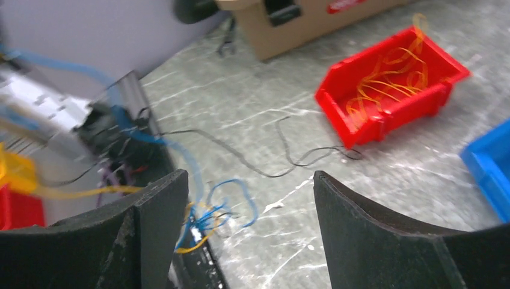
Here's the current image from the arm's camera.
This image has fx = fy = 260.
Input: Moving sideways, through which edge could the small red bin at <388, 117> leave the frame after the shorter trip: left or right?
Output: Right.
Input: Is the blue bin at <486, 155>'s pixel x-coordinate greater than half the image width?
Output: Yes.
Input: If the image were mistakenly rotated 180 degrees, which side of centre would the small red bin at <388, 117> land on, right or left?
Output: Left.
